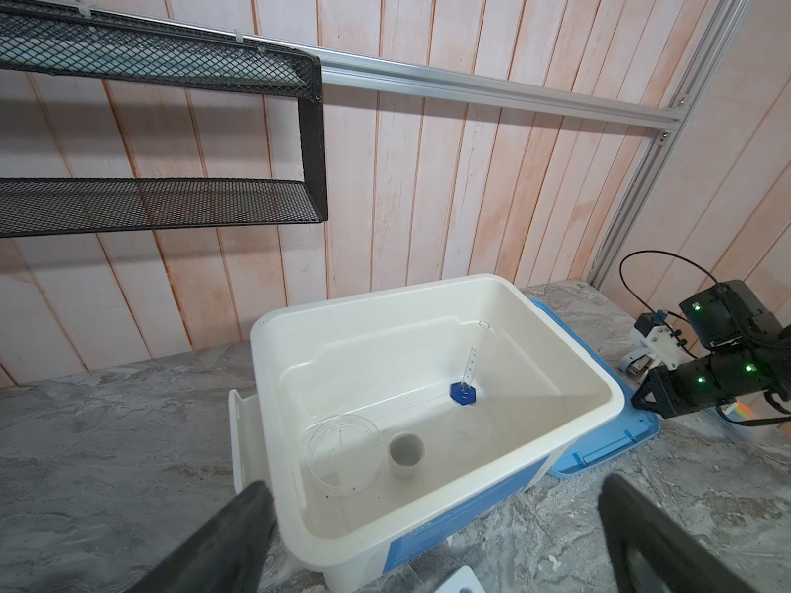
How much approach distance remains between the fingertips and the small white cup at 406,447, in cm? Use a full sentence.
Along the tool axis, the small white cup at 406,447 sits beyond the tool tip by 23.1 cm.

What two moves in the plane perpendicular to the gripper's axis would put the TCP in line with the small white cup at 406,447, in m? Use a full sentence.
To center the small white cup at 406,447 on the tool axis, the gripper moves 0.031 m to the left and 0.241 m down.

